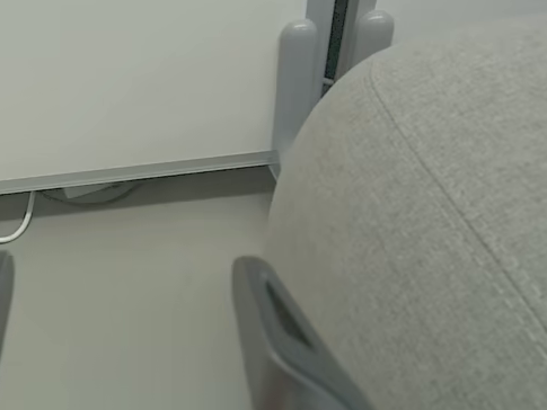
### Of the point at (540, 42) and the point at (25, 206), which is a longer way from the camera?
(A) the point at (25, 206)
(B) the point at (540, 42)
(A) the point at (25, 206)

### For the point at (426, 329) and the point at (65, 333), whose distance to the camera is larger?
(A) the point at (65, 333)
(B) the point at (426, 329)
(A) the point at (65, 333)

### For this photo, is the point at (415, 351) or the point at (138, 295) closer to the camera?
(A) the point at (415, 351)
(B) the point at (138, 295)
(A) the point at (415, 351)

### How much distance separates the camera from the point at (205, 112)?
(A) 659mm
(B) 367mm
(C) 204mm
(A) 659mm

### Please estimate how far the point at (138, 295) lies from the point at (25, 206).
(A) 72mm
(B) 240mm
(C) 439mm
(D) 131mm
(B) 240mm

